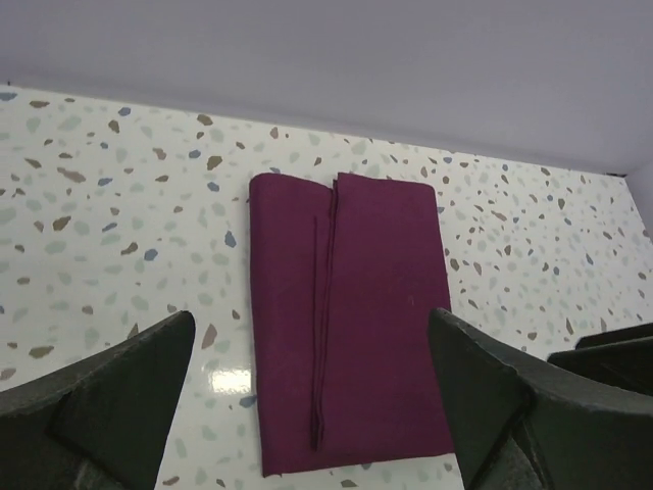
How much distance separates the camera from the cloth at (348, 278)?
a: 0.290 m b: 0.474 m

b: 0.474 m

